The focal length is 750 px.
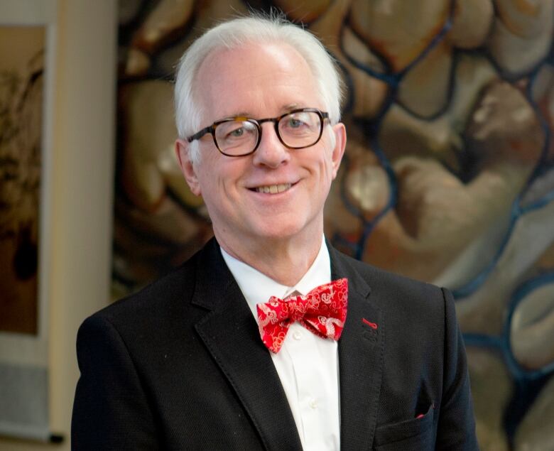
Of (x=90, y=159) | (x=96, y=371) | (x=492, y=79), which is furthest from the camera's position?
(x=90, y=159)

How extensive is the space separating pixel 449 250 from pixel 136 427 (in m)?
1.74

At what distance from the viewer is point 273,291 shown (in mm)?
1506

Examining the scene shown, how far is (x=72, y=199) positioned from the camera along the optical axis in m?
3.39

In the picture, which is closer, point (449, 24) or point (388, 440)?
point (388, 440)

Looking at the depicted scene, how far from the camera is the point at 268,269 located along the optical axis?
4.94 feet

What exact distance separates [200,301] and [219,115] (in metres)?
0.36

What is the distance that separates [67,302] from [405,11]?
193 cm

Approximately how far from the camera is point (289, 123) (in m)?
1.44

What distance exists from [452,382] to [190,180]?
0.70 m

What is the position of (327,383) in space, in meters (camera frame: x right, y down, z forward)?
(0.10, 0.31, 1.46)

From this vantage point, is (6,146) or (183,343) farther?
(6,146)

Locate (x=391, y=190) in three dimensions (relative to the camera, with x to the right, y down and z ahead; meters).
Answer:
(0.44, -0.13, 2.87)

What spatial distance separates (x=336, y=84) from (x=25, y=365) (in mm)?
2391

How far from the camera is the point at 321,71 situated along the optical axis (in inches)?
60.4

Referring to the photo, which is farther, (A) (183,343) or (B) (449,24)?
(B) (449,24)

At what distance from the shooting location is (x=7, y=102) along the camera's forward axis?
3332 millimetres

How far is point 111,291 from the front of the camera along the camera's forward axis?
3.31m

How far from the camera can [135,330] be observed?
1413 millimetres

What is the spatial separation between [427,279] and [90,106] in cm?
166

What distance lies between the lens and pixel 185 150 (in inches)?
61.8

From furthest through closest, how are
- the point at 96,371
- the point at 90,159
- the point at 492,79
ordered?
the point at 90,159
the point at 492,79
the point at 96,371

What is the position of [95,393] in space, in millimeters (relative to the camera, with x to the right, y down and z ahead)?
(-327, 302, 1357)
